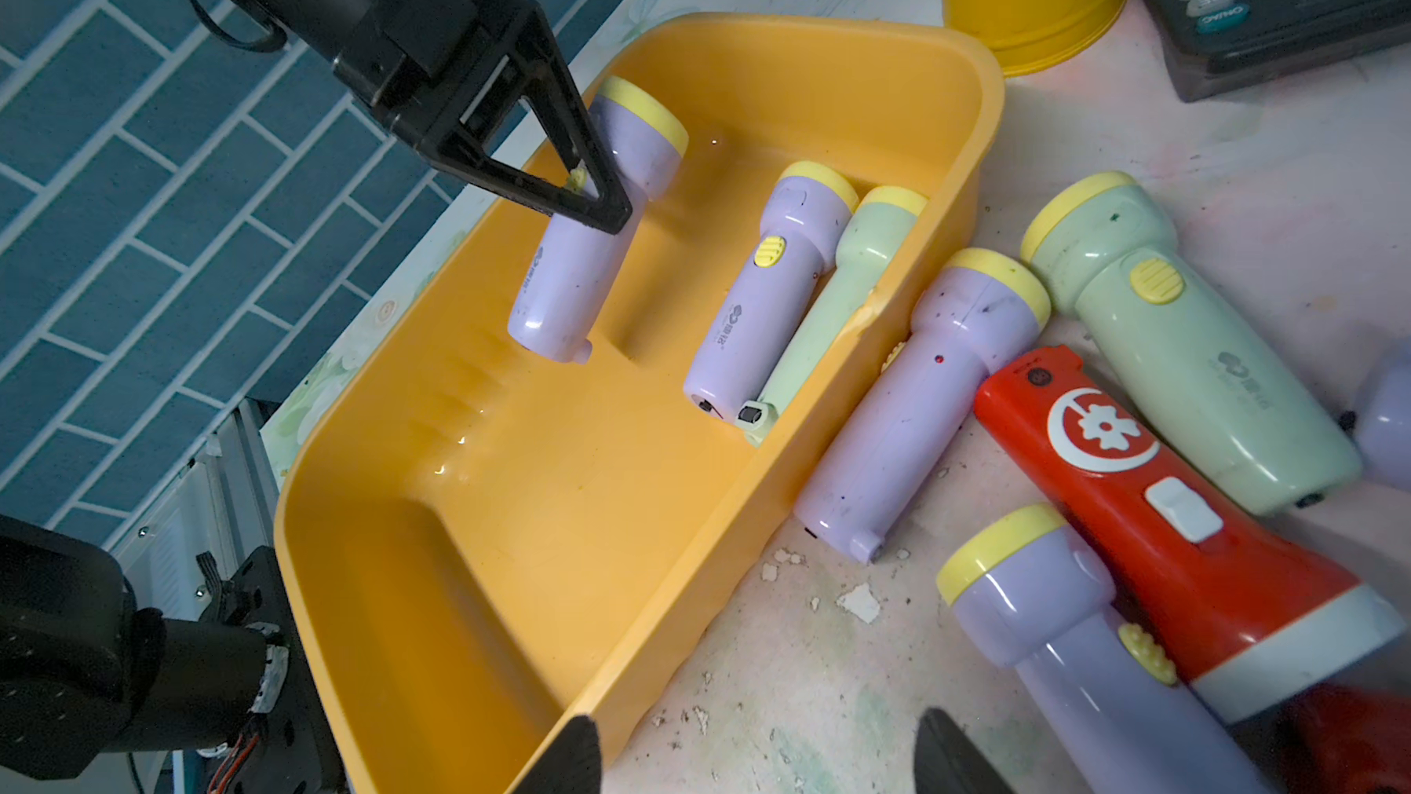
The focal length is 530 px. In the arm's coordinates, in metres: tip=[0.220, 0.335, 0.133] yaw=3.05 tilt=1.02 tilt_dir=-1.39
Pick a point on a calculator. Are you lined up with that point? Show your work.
Calculator: pixel (1318, 0)
Where the gripper would land, going straight down: (876, 740)
Gap right in the image ≈ 0.209 m
Gap up in the image ≈ 0.244 m
Image right, in the arm's axes = (cos(yaw), sin(yaw)) = (cos(3.05), sin(3.05)) = (-0.996, 0.091)
Image up, in the arm's axes = (-sin(yaw), cos(yaw)) = (-0.091, -0.996)
Move = gap right × image right + gap up × image up = 0.209 × (-0.996, 0.091) + 0.244 × (-0.091, -0.996) = (-0.230, -0.224) m
Goal = tip + move = (0.220, 0.335) + (-0.230, -0.224) = (-0.010, 0.111) m
Distance to move = √((-0.230)² + (-0.224)²) = 0.321 m
Lined up (within 0.02 m)? 0.321 ≥ 0.02, so no
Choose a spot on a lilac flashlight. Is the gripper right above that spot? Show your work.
Lilac flashlight: pixel (572, 277)
Where the gripper would land, going straight down: (876, 740)
Gap right in the image ≈ -0.106 m
Gap up in the image ≈ 0.176 m
Image right, in the arm's axes = (cos(yaw), sin(yaw)) = (cos(3.05), sin(3.05)) = (-0.996, 0.091)
Image up, in the arm's axes = (-sin(yaw), cos(yaw)) = (-0.091, -0.996)
Move = gap right × image right + gap up × image up = -0.106 × (-0.996, 0.091) + 0.176 × (-0.091, -0.996) = (0.090, -0.185) m
Goal = tip + move = (0.220, 0.335) + (0.090, -0.185) = (0.310, 0.150) m
Distance to move = √(0.090² + (-0.185)²) = 0.206 m
Lined up (within 0.02 m)? 0.206 ≥ 0.02, so no
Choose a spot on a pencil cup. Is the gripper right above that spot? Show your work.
Pencil cup: pixel (1033, 8)
Where the gripper would land, going straight down: (876, 740)
Gap right in the image ≈ 0.118 m
Gap up in the image ≈ 0.295 m
Image right, in the arm's axes = (cos(yaw), sin(yaw)) = (cos(3.05), sin(3.05)) = (-0.996, 0.091)
Image up, in the arm's axes = (-sin(yaw), cos(yaw)) = (-0.091, -0.996)
Move = gap right × image right + gap up × image up = 0.118 × (-0.996, 0.091) + 0.295 × (-0.091, -0.996) = (-0.144, -0.283) m
Goal = tip + move = (0.220, 0.335) + (-0.144, -0.283) = (0.076, 0.052) m
Distance to move = √((-0.144)² + (-0.283)²) = 0.318 m
Lined up (within 0.02 m)? 0.318 ≥ 0.02, so no
